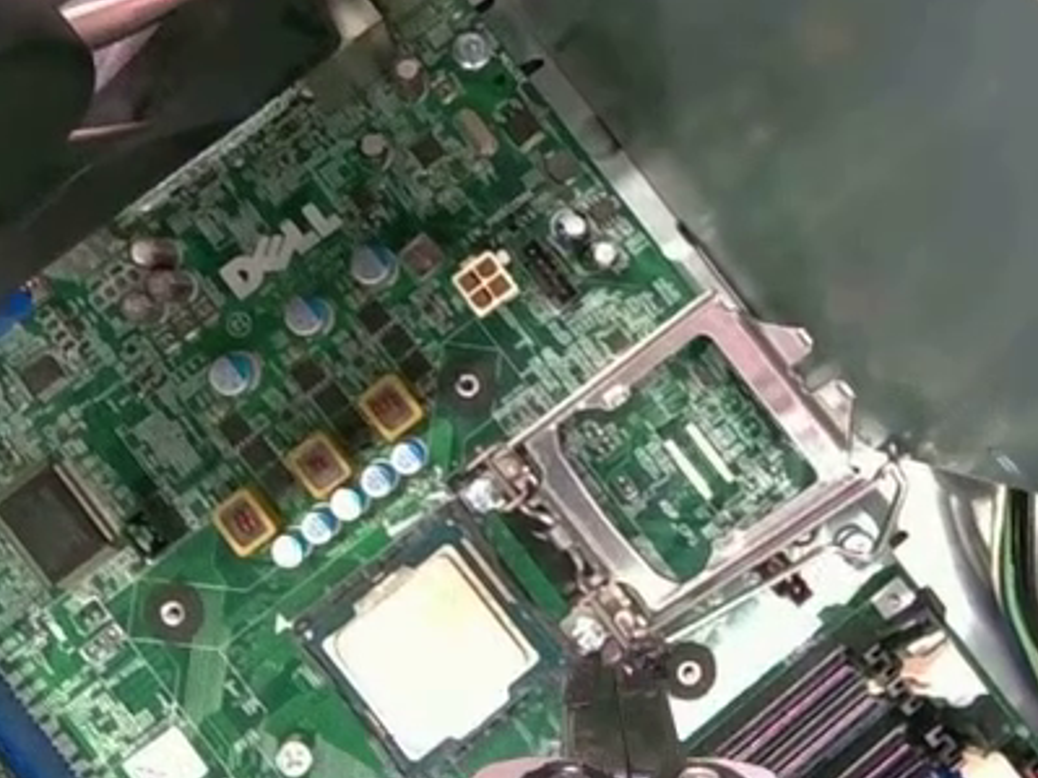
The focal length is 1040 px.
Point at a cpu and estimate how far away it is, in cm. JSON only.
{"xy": [427, 651], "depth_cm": 20.5}
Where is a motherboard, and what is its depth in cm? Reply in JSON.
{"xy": [110, 456], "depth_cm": 20.9}
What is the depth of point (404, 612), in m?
0.20
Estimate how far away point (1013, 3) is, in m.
0.08
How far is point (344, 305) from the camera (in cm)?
21.4
